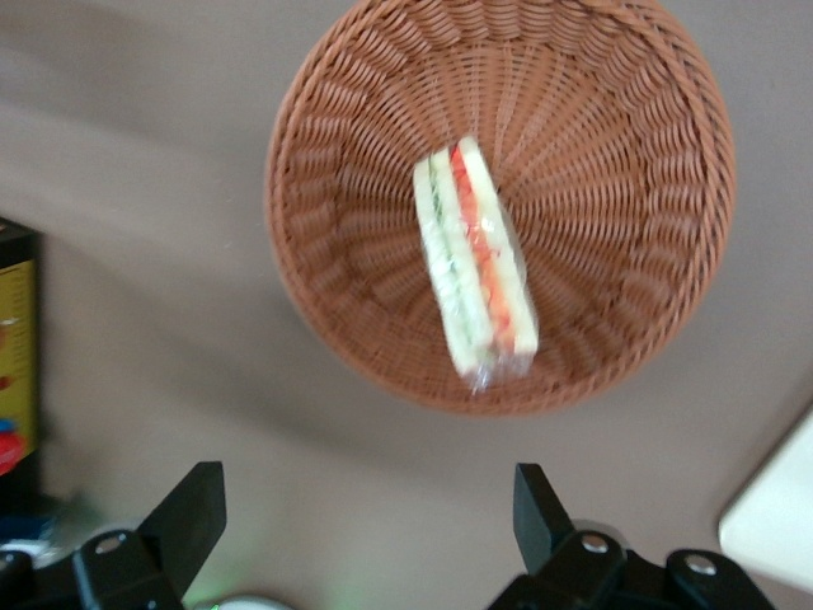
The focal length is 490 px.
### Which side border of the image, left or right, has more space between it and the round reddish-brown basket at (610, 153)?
Left.

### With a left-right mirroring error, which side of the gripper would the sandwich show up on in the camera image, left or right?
Left.

